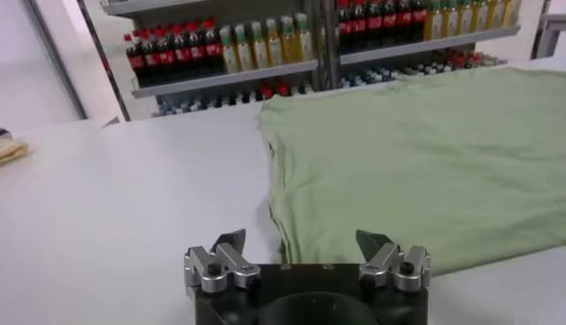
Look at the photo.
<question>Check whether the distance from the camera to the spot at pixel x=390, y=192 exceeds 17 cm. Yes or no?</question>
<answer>Yes</answer>
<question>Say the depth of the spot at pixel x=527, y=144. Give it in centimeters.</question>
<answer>Around 36.1 cm</answer>
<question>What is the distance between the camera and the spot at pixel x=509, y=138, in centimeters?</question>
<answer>Around 37.7 cm</answer>
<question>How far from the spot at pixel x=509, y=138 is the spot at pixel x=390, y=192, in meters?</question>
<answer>Around 0.200 m</answer>
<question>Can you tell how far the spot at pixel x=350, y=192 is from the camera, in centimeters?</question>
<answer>Around 32.5 cm</answer>
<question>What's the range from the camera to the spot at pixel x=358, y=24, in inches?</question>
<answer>Around 52.4 in</answer>
